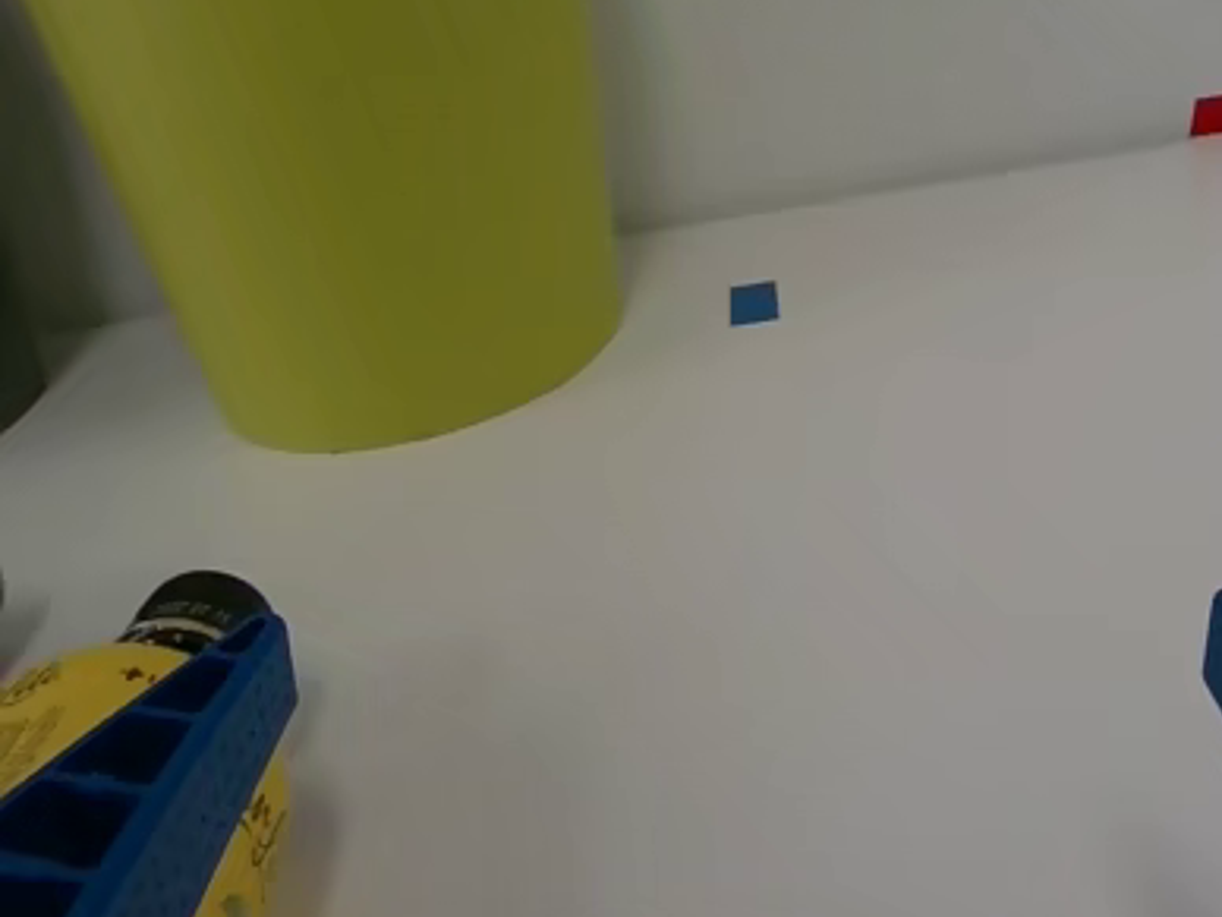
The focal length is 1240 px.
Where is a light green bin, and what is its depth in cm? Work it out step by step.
Pixel: (332, 96)
Endpoints: (69, 103), (592, 48)
Apparent size = sqrt((592 - 69)^2 + (103 - 48)^2) = 526 px
Actual size ≈ 17.2 cm
Distance from the camera = focal length * actual size / apparent size = 1240 * 17.2 / 526 = 40.5 cm
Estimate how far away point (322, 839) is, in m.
0.261
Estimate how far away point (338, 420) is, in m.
0.418
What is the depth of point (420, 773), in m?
0.275
